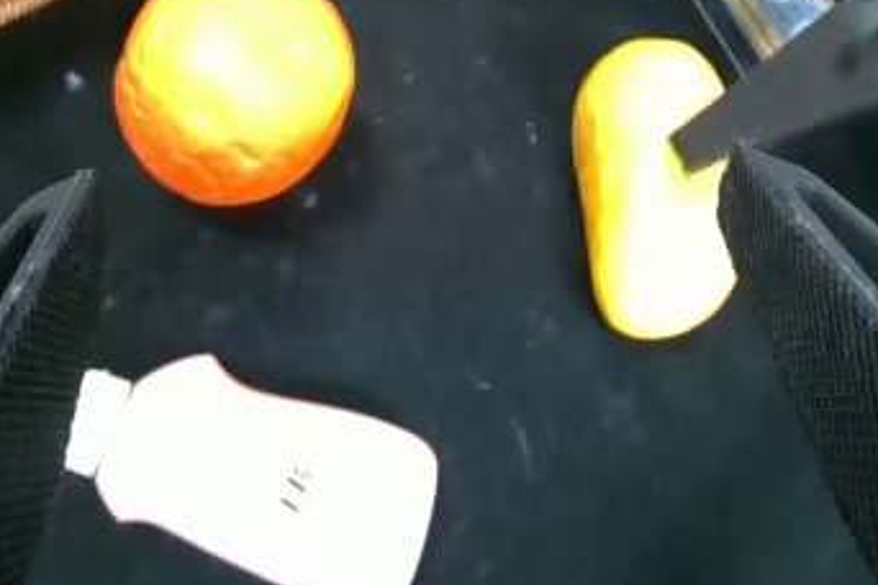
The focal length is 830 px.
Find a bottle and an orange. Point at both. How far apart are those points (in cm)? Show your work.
Bottle: at (278, 478), depth ≈ 23.3 cm
Orange: at (240, 60), depth ≈ 23.1 cm
Difference across the image ≈ 11.7 cm
Depth difference = 23.3 − 23.1 = 0.2 cm
Distance = √(difference across the image² + depth difference²) = √(11.7² + 0.2²) = 11.7 cm
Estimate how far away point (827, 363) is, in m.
0.099
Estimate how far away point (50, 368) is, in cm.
9.6
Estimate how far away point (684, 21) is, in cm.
38.9
